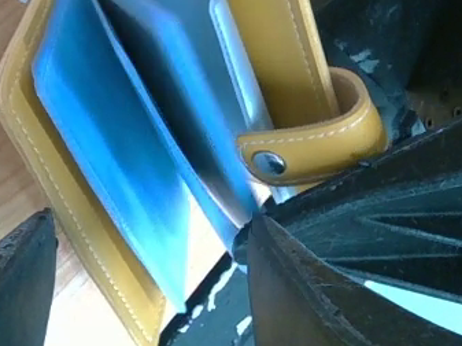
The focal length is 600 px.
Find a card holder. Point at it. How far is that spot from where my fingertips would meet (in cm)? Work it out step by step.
Where the fingertips would meet: at (151, 226), depth ≈ 14.9 cm
Card holder: at (314, 127), depth ≈ 14.9 cm
Forward = object depth - fingertip depth = 14.9 - 14.9 = 0.0 cm
Right of the fingertips ≈ 4.1 cm
Down from the fingertips ≈ -2.5 cm
Straight-line distance = sqrt(forward^2 + right^2 + down^2) = sqrt(0.0^2 + 4.1^2 + (-2.5)^2) = 4.8 cm
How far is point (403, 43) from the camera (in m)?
0.199
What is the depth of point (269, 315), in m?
0.112
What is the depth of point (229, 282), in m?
0.278
